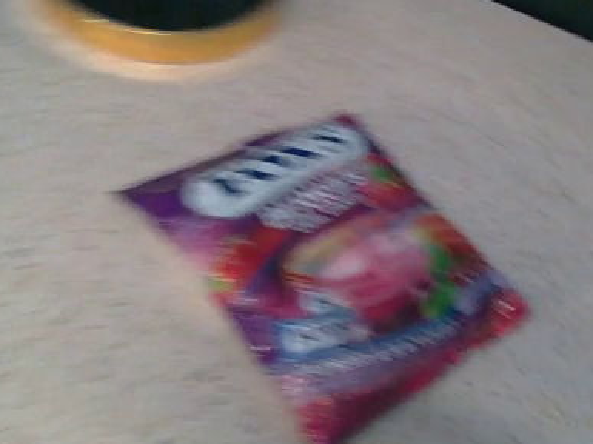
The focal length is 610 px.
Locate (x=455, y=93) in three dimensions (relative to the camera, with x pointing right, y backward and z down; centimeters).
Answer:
(10.6, -40.3, -8.6)

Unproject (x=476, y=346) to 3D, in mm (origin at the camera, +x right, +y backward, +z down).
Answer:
(85, -275, 59)

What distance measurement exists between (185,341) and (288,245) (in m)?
0.061

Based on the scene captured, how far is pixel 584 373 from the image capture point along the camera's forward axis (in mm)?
284

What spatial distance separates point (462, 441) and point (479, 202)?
0.476 ft

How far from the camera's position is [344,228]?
0.276 m

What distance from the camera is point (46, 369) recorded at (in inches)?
9.84

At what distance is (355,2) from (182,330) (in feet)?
0.947

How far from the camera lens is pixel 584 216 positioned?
1.154 ft

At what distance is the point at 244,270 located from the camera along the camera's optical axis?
10.38 inches

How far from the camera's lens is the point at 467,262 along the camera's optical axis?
0.910ft

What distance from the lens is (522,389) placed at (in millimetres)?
273

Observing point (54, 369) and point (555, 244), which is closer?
point (54, 369)

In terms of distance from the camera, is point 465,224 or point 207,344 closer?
point 207,344

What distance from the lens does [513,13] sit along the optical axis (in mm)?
478

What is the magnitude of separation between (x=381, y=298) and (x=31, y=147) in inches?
7.60
